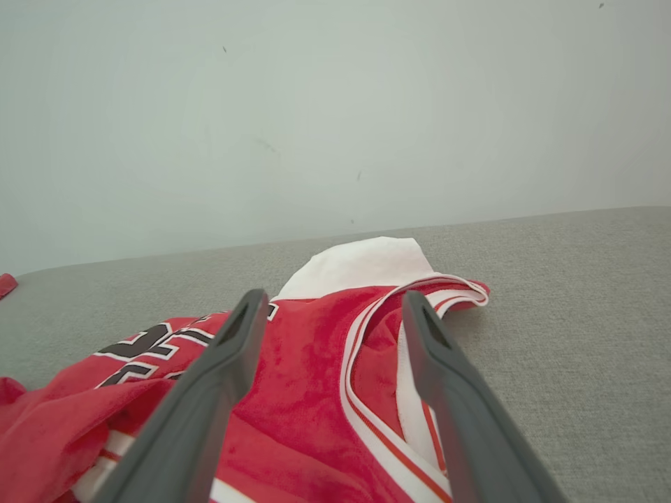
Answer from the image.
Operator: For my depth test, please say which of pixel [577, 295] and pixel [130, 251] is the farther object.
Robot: pixel [130, 251]
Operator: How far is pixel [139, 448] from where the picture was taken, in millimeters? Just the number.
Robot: 59
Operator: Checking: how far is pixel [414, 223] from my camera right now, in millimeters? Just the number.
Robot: 672
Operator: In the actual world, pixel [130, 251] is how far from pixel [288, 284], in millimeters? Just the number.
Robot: 706
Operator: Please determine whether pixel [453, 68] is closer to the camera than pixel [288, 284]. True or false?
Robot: False
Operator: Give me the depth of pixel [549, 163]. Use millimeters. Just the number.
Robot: 572
